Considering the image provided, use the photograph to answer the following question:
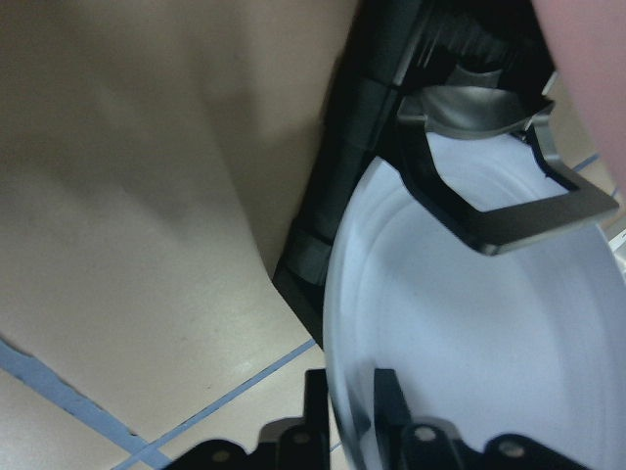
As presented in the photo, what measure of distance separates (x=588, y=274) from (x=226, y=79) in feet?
0.680

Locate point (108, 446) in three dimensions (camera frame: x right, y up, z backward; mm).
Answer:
(-102, -103, -222)

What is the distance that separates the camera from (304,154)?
0.176 meters

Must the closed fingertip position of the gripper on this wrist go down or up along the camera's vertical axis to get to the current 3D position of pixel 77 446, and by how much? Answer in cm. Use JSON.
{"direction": "down", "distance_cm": 3.9}

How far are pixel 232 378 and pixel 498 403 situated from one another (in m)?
0.137

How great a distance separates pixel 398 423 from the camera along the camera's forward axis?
12.2cm

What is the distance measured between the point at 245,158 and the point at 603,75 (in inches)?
4.50

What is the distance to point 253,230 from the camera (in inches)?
7.35

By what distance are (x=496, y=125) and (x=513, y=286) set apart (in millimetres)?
82

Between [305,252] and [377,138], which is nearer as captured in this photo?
[377,138]

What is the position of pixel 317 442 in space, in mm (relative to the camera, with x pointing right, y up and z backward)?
(0, -50, -111)

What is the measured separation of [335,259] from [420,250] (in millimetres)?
63

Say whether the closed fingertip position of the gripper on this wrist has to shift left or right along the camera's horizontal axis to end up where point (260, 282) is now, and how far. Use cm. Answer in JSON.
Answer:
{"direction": "left", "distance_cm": 3.8}

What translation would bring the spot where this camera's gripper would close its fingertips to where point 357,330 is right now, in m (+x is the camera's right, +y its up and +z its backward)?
(0.003, 0.023, -0.006)

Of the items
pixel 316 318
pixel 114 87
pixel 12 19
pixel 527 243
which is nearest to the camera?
pixel 12 19

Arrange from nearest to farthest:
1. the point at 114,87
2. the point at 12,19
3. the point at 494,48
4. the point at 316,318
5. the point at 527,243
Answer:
the point at 12,19, the point at 114,87, the point at 527,243, the point at 494,48, the point at 316,318

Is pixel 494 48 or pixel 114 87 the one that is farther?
pixel 494 48

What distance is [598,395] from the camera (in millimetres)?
222

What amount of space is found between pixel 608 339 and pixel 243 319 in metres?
0.186

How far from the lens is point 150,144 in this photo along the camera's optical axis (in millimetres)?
136

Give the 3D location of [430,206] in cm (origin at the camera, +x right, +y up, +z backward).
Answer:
(3.7, 1.0, -14.5)

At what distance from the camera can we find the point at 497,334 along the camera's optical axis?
0.208 m

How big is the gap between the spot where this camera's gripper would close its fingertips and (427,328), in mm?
48

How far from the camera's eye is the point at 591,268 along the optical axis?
236 millimetres

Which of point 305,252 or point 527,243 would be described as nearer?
point 527,243

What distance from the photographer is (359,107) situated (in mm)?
158

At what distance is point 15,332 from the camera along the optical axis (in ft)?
0.489
